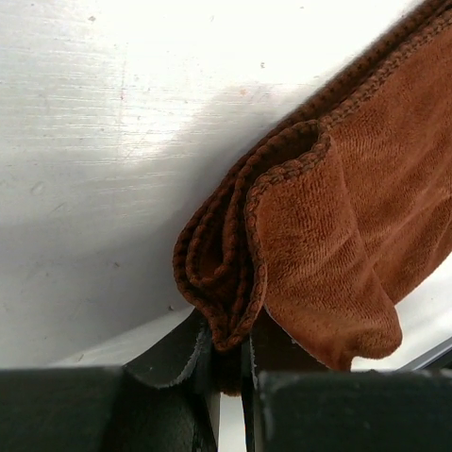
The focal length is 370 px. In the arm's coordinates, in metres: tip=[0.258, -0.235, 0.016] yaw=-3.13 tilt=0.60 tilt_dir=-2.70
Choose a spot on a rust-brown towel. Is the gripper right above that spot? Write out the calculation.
Rust-brown towel: at (345, 207)
Going straight down, the gripper lands at: (227, 278)
Error right in the picture ≈ 0.044 m
Error up in the picture ≈ 0.029 m
Picture right, in the arm's axes = (cos(yaw), sin(yaw)) = (cos(-3.13), sin(-3.13)) = (-1.000, -0.012)
Picture up, in the arm's axes = (-sin(yaw), cos(yaw)) = (0.012, -1.000)
Move = error right × picture right + error up × picture up = 0.044 × (-1.000, -0.012) + 0.029 × (0.012, -1.000) = (-0.044, -0.030) m
Target = tip + move = (0.258, -0.235) + (-0.044, -0.030) = (0.214, -0.265) m
Length of the move = √((-0.044)² + (-0.030)²) = 0.053 m
Lined up (within 0.02 m)? 0.053 ≥ 0.02, so no
